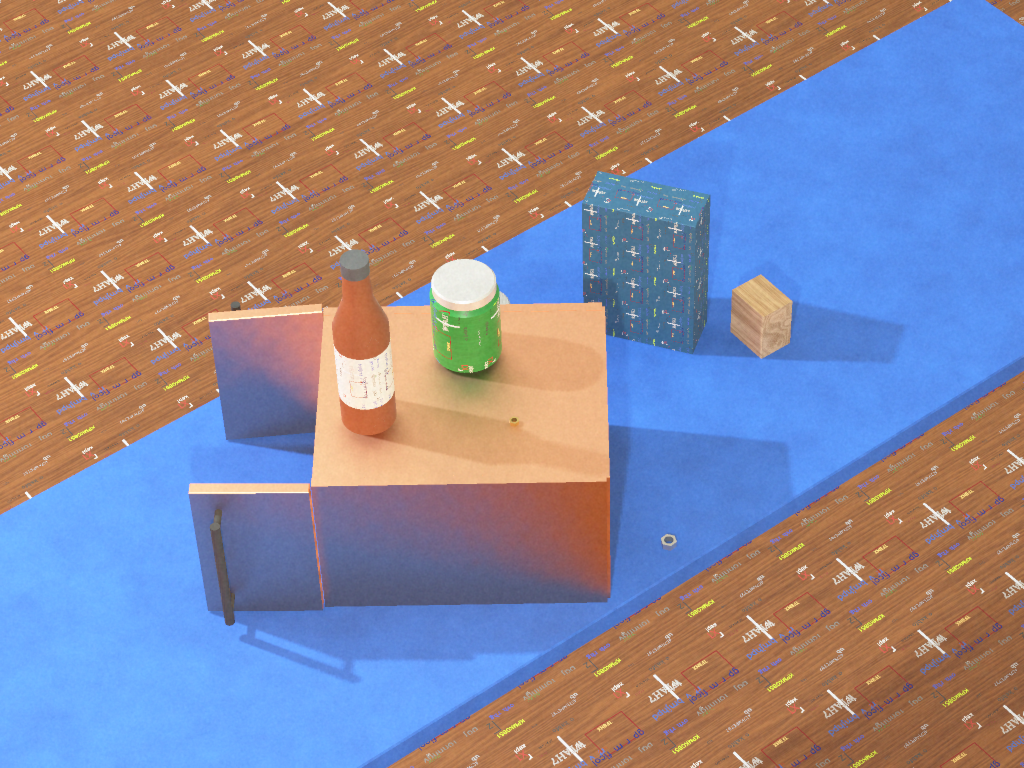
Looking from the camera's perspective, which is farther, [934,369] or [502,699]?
[502,699]

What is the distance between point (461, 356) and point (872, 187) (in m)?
0.76

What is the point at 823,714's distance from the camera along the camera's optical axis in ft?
12.99

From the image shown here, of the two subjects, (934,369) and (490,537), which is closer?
(490,537)

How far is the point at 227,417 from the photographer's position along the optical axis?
3257mm

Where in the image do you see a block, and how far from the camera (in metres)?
(761, 316), 3.308 metres

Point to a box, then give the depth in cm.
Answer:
[647, 259], 327.7 cm

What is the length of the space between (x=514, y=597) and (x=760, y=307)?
0.49 metres

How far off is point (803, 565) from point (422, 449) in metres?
1.29

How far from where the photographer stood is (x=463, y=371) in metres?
3.06

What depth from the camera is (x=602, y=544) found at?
9.935 ft

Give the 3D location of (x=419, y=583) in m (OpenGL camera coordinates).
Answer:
(-0.102, -0.219, -3.076)

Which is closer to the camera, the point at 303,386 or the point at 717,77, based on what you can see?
the point at 303,386

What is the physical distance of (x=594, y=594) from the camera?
121.58 inches

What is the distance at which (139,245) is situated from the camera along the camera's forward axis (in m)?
4.68

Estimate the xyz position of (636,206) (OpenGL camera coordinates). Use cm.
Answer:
(14.4, 20.5, -324.2)

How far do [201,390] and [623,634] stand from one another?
0.83 m

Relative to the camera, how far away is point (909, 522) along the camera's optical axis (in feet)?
13.80

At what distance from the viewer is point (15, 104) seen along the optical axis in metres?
4.95
